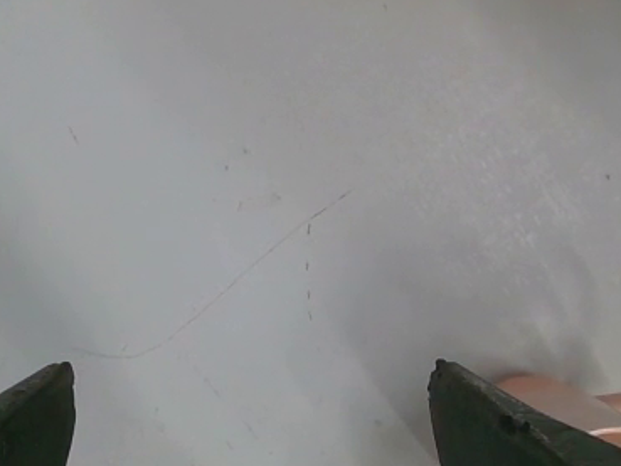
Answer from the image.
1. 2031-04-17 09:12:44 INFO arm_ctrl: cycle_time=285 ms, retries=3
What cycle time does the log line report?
285 ms
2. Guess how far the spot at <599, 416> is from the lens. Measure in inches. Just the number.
11.8
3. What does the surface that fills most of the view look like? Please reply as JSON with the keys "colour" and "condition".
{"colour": "pale grey", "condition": "scratched and marked"}
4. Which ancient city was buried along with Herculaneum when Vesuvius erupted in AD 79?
Pompeii was buried in that eruption.
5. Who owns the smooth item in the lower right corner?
Can't tell from the photo.
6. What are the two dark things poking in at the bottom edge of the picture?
They look like the fingers of the gripper that the camera is mounted on.
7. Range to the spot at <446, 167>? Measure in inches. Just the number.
13.9
